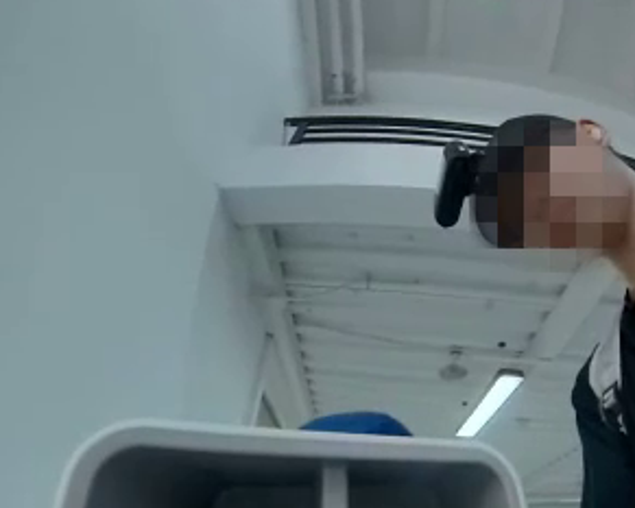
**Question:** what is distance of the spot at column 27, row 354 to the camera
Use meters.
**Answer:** Approx. 0.539 m

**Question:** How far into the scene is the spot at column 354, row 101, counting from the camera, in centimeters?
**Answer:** Approx. 329.0 cm

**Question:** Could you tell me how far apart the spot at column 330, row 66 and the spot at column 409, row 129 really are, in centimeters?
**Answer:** Approx. 134.4 cm

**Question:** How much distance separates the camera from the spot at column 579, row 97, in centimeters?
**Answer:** Approx. 291.5 cm

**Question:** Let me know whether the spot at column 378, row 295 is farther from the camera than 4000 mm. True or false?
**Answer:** False

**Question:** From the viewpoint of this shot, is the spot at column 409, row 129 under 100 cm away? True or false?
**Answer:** False

